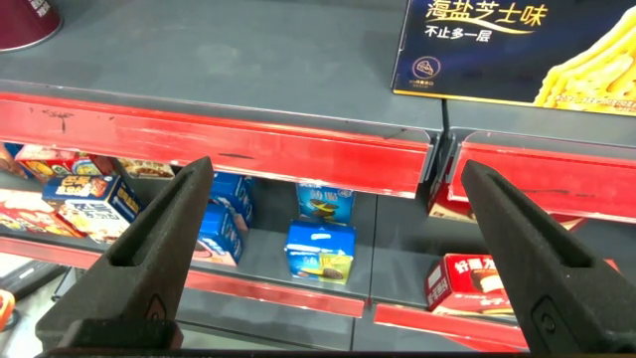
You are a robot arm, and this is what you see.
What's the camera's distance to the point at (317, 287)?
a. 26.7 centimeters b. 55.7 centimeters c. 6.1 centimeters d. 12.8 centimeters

b

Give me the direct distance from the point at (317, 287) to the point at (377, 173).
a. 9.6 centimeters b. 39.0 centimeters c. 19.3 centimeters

b

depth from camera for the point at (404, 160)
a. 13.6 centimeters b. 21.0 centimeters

b

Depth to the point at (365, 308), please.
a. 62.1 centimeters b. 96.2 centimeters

a

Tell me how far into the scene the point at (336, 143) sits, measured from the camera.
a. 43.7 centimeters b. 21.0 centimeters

b

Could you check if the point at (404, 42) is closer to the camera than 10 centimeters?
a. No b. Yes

a

